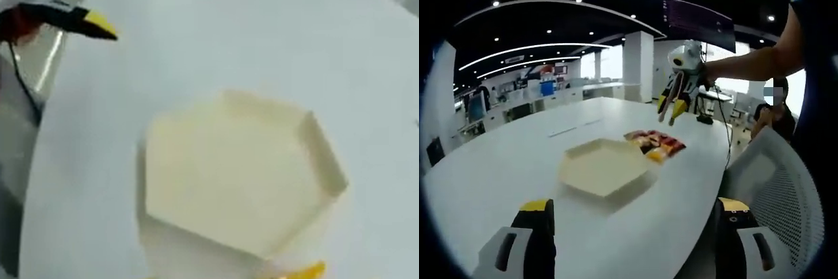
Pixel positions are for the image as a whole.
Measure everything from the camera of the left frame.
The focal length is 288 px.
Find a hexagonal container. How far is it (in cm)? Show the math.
Pixel: (240, 170)
Opposite edges: (146, 133), (331, 202)
Size in pixels = √((331 - 146)² + (202 - 133)²) = 197 px
Physical size ≈ 21.1 cm
Depth = focal length × physical size / size in pixels = 288 × 21.1 / 197 = 30.8 cm
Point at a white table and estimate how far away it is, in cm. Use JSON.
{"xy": [392, 75], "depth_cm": 48.1}
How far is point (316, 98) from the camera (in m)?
0.412
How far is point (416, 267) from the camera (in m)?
0.236
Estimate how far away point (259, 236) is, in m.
0.260
